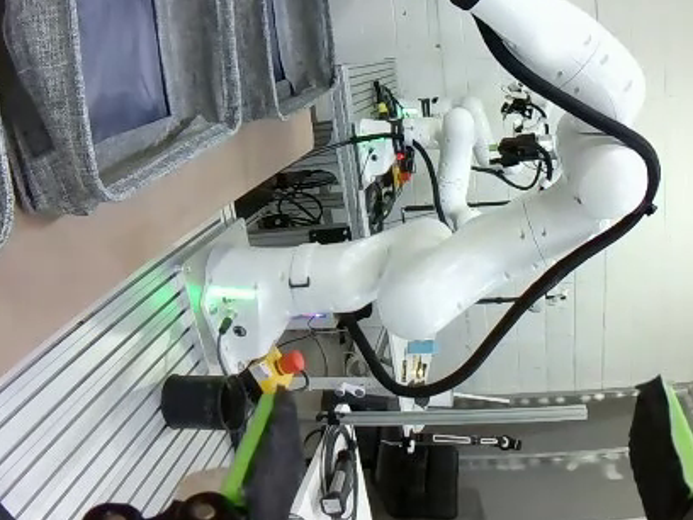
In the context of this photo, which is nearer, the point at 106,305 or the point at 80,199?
the point at 80,199

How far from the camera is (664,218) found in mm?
3383

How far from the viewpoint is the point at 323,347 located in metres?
3.46

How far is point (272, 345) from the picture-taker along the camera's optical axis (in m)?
1.02

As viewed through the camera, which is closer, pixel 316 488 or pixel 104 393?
pixel 104 393

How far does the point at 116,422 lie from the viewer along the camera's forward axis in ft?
2.42

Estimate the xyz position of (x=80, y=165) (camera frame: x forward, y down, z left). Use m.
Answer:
(0.393, -0.062, 0.183)

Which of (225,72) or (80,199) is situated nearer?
(80,199)

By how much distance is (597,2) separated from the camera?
10.102 ft

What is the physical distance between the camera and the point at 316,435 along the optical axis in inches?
47.84

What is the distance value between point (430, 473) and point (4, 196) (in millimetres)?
2947

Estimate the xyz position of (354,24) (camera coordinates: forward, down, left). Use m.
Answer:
(3.478, -1.389, -0.020)

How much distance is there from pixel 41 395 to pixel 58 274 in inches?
8.74

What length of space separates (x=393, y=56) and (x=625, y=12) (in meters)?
1.39

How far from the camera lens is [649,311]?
3.61 metres

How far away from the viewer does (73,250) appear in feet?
1.60

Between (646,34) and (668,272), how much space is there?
1.49 meters
